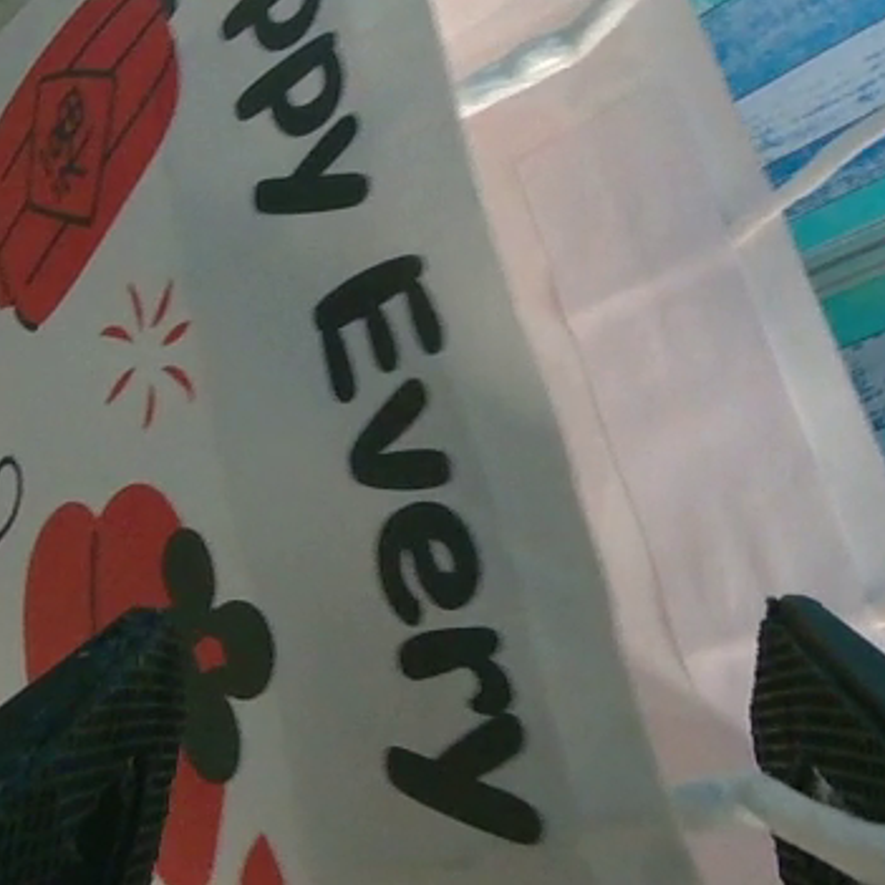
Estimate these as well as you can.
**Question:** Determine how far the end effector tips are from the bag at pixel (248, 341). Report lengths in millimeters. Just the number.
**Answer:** 51

